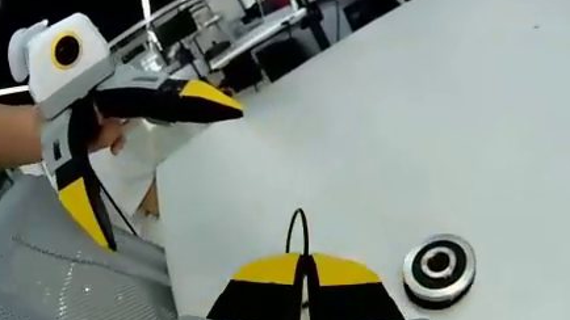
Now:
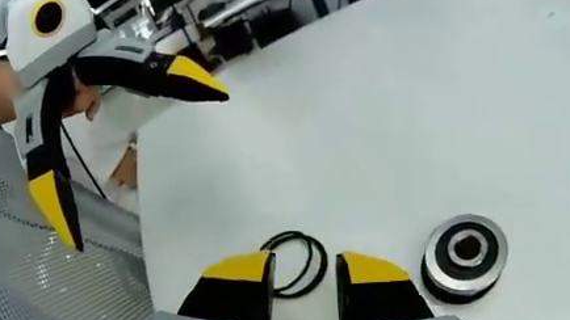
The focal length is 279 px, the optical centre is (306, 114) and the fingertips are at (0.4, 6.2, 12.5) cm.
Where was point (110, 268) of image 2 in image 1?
[139, 294]
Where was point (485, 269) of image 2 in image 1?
[454, 280]
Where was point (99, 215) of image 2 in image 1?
[126, 246]
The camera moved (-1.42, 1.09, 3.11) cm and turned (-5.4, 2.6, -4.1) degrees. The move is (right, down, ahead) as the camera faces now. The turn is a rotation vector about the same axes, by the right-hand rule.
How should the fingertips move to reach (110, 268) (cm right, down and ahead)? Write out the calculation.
In image 1: (139, 294)
Lens distortion: too large to triangulate
Depth by eye ≈ 16.5 cm
Right of the camera ≈ -16.5 cm
Down from the camera ≈ 13.0 cm
Offset = (right, down, depth) − fingertips = (-16.5, 13.0, 16.5) − (0.4, 6.2, 12.5) = (-16.9, 6.8, 4.0) cm
Is that point where the fingertips would close? no
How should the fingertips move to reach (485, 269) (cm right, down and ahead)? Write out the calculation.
In image 1: (454, 280)
Lens distortion: too large to triangulate
Depth by eye ≈ 9.0 cm
Right of the camera ≈ 7.9 cm
Down from the camera ≈ 6.9 cm
Offset = (right, down, depth) − fingertips = (7.9, 6.9, 9.0) − (0.4, 6.2, 12.5) = (7.5, 0.7, -3.5) cm
Is that point where the fingertips would close? no
